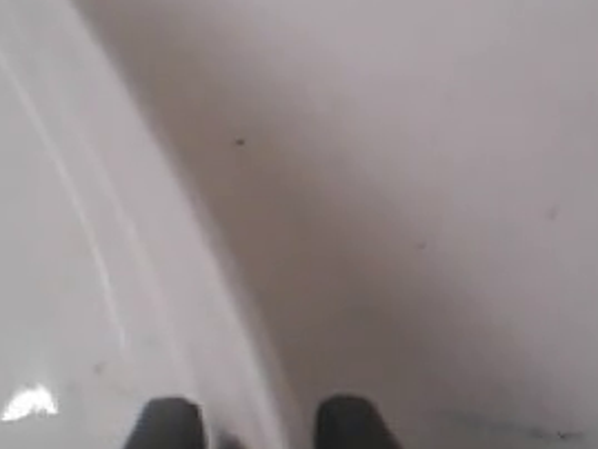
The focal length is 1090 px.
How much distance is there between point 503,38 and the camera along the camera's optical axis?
0.476 feet

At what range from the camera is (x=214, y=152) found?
0.162 m

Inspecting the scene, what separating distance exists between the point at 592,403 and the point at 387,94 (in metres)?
0.049

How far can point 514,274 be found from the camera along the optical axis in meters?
0.143

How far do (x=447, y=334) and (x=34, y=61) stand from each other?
0.071 meters

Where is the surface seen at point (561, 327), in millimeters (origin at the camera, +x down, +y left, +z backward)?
(13, -33, -140)

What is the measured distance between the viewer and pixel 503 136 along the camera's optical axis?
145 millimetres

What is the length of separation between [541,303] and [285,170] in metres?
0.040

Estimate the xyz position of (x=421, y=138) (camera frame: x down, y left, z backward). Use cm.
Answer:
(-1.2, -1.6, -14.9)

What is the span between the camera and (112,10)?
0.169m

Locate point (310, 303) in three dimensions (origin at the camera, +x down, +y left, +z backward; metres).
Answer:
(0.011, -0.002, -0.153)

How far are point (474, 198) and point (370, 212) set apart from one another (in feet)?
0.048

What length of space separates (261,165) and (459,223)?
0.031 m

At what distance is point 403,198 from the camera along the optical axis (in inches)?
5.89

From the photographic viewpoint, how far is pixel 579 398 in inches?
5.43

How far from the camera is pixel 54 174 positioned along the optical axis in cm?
15.4

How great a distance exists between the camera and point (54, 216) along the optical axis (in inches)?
5.98
